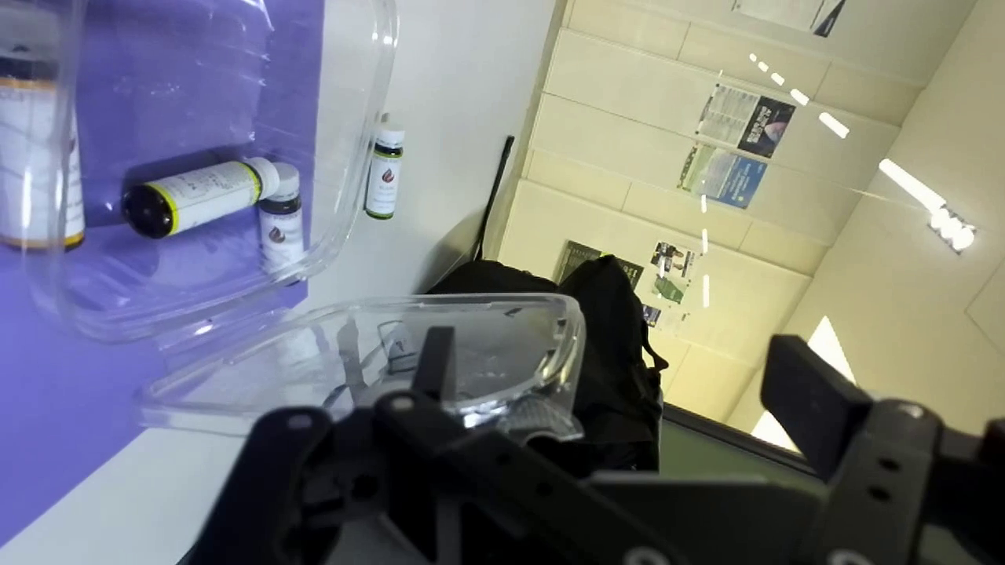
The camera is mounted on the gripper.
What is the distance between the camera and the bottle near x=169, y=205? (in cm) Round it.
24 cm
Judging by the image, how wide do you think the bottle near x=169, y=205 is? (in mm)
24 mm
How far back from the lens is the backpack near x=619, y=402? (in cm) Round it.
72 cm
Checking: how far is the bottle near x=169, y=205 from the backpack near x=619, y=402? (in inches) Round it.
23 in
